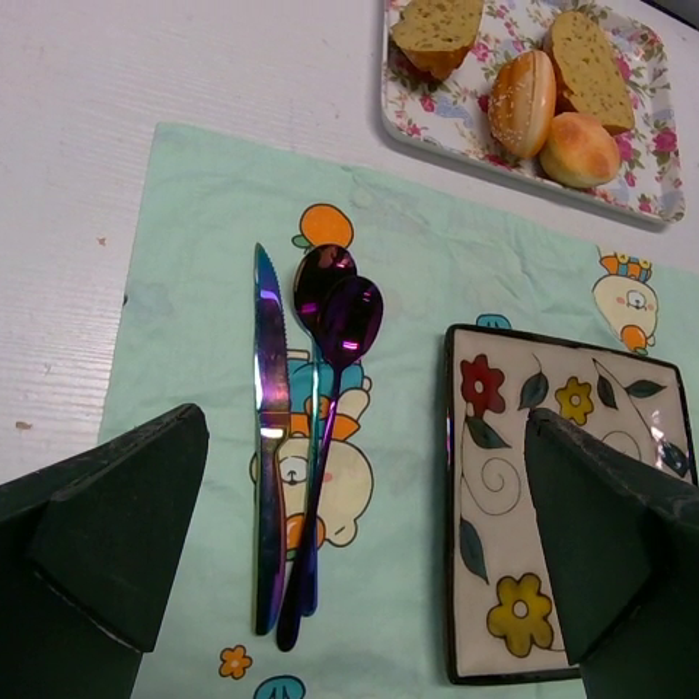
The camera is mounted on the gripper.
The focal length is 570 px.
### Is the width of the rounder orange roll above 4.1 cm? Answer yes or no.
yes

